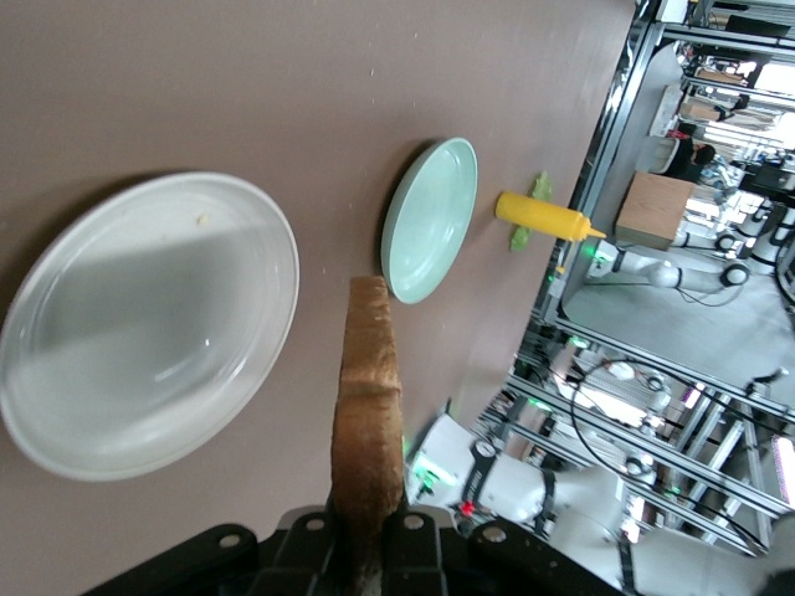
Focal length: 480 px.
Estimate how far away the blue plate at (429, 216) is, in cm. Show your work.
Real span ≈ 19.8 cm
Opposite edges: (401, 299), (455, 138)
Apparent span = sqrt((455 - 401)^2 + (299 - 138)^2) = 170 px
Distance from the camera = focal length * real span / apparent span = 480 * 19.8 / 170 = 55.9 cm
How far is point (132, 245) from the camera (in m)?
0.275
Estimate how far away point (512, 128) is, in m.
0.756
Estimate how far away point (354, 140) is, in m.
0.423
